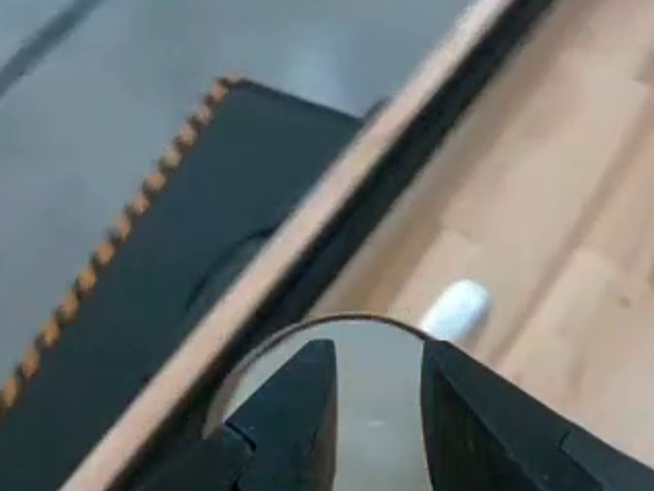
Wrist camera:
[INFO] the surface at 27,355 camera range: 130 centimeters.
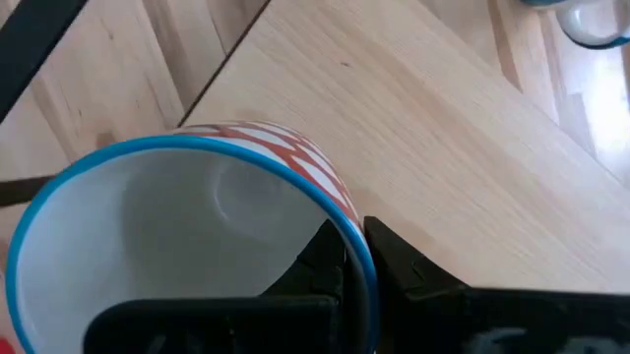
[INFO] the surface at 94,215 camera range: 10 centimeters.
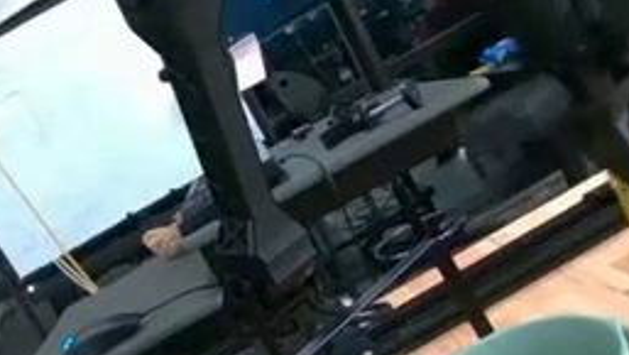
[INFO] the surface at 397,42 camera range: 354 centimeters.
